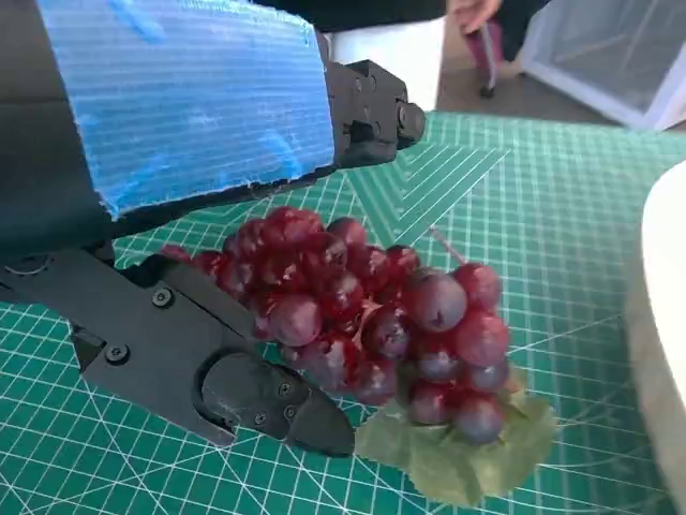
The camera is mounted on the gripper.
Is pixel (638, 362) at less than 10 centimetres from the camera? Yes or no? no
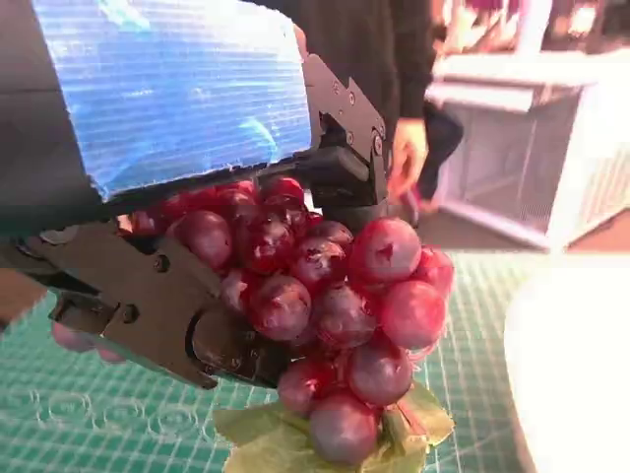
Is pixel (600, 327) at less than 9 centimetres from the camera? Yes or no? no
